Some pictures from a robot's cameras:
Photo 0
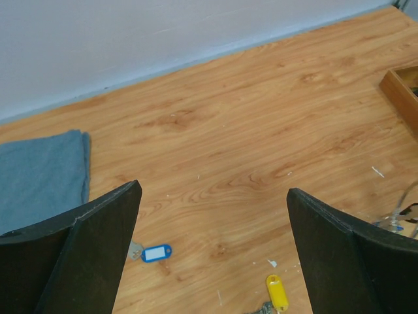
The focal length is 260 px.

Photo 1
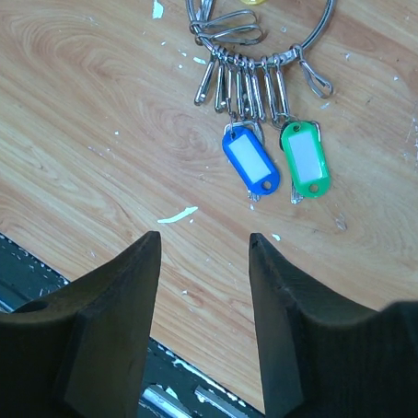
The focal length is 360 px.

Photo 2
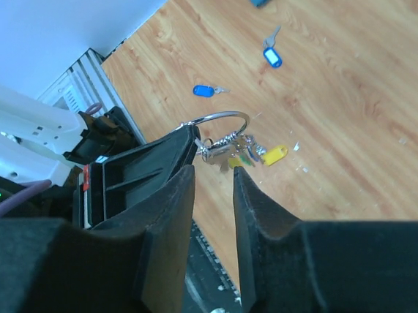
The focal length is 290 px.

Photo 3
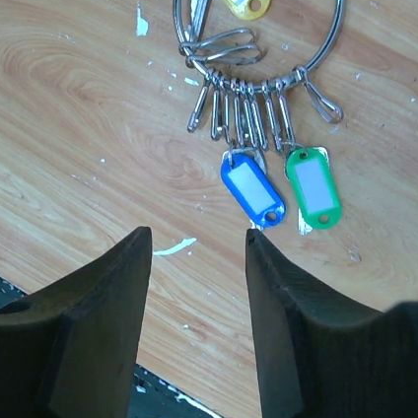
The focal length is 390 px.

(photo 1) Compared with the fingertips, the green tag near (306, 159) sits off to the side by 2.4 inches right.
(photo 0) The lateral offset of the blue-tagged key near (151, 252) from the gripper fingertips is 3.8 inches left.
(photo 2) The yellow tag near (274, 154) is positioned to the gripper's right.
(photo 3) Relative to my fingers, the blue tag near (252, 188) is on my right.
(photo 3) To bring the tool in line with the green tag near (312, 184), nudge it right.
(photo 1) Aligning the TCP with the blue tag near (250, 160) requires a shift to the right.
